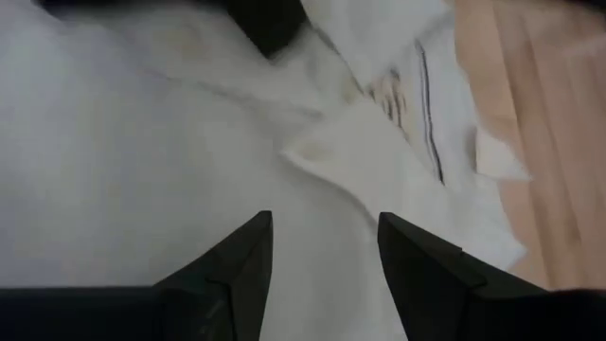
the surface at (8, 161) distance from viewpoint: 143 mm.
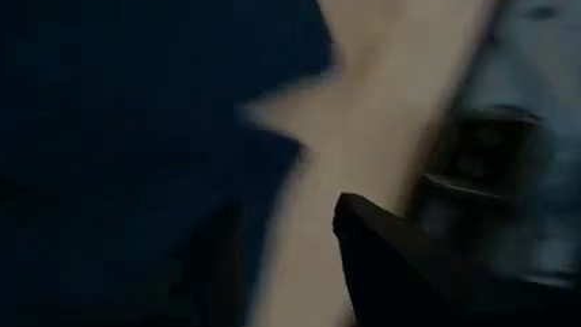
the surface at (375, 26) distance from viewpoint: 222 mm.
